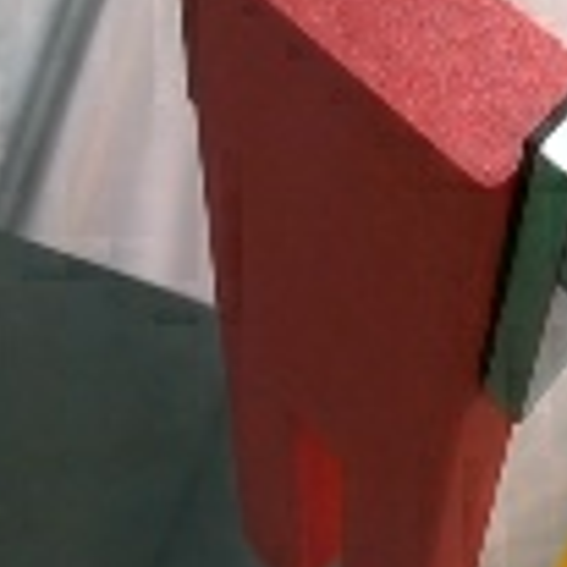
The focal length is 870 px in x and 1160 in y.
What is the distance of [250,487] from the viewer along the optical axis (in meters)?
0.212

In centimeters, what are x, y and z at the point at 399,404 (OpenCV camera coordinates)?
(1.9, 1.5, 13.8)

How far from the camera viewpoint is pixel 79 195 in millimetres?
1086

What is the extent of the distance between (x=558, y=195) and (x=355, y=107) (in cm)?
2.9

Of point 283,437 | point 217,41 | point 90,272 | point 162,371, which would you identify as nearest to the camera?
point 217,41

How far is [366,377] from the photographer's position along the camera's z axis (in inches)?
5.57

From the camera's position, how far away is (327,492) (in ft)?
0.676

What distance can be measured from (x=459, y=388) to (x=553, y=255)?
26mm

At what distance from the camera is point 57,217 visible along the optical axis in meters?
1.095

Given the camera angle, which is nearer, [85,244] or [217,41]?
[217,41]

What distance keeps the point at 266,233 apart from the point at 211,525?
0.528 meters

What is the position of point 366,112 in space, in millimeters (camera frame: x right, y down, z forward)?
(11, -17, 114)

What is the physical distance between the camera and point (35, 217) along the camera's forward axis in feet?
3.624

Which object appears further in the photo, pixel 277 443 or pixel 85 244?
pixel 85 244

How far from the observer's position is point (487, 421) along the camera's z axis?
138mm

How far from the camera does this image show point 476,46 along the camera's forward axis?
115 millimetres

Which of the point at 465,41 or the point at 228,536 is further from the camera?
the point at 228,536

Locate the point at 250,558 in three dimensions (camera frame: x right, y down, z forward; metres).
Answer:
(-0.024, 0.154, 0.633)

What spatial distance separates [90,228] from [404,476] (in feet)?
3.174

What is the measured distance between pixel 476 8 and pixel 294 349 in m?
0.059

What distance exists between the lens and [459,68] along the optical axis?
0.113 m

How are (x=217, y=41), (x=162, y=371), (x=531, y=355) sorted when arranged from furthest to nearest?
(x=162, y=371) → (x=217, y=41) → (x=531, y=355)

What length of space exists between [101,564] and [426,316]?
1.690ft
